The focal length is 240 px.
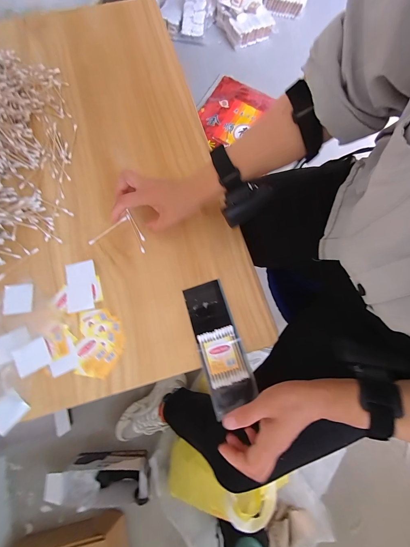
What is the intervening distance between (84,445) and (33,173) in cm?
84.4

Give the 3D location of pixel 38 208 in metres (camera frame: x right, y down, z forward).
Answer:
(-0.274, -0.107, 0.368)

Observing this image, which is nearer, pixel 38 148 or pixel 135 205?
pixel 135 205

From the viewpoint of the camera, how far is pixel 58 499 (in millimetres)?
646

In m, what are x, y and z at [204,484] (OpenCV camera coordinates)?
(-0.005, 0.471, 0.544)

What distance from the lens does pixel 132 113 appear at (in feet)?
1.481

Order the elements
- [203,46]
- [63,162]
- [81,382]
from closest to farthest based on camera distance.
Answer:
1. [81,382]
2. [63,162]
3. [203,46]

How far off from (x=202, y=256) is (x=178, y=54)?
4.531 feet

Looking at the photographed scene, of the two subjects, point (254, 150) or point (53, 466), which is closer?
point (254, 150)

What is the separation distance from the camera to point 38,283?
0.349 meters

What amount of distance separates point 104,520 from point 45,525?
0.188 metres

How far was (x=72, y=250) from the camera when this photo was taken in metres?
0.360

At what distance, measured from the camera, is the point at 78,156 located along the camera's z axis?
0.410 m

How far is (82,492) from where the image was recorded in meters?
0.668

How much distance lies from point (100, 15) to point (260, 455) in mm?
871

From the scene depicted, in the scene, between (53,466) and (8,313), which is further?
(53,466)

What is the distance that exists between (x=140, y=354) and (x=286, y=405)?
0.192 metres

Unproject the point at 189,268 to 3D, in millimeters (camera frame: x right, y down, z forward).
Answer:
(-27, -9, 363)

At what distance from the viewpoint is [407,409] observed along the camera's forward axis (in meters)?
0.253

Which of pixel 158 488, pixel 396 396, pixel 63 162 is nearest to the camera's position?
pixel 396 396

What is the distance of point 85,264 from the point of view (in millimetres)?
358

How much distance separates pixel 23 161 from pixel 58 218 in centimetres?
12.9

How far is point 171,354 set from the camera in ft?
1.088
